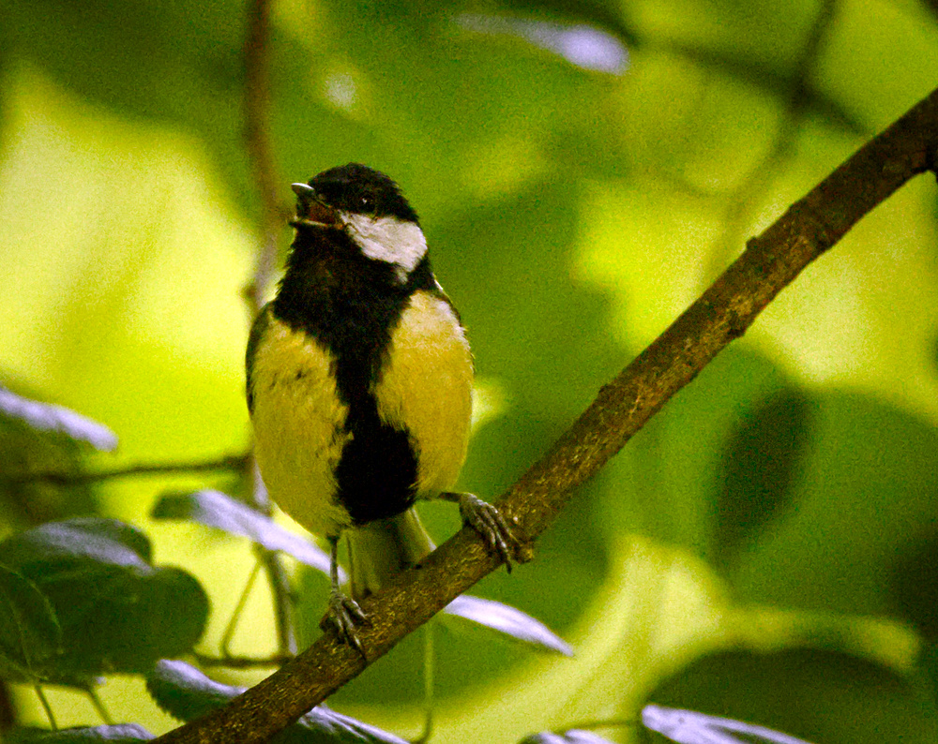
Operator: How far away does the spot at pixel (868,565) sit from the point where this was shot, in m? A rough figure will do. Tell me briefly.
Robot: It's about 0.35 metres away.
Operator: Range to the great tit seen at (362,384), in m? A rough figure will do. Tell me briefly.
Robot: The depth is 0.31 metres.
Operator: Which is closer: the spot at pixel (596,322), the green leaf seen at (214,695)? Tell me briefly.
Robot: Going with the green leaf seen at (214,695).
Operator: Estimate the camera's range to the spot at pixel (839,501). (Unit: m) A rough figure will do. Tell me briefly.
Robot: It's roughly 0.35 metres from the lens.
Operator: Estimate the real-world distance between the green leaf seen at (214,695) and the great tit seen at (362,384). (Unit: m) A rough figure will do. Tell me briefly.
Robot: About 0.08 metres apart.
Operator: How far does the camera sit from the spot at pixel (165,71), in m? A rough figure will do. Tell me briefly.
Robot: Somewhere near 0.41 metres.
